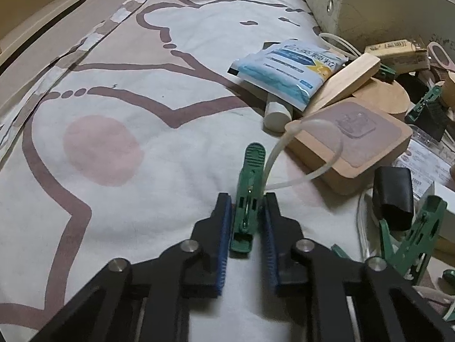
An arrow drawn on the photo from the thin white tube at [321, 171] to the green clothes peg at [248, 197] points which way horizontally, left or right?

Left.

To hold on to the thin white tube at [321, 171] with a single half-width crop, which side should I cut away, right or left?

Left.

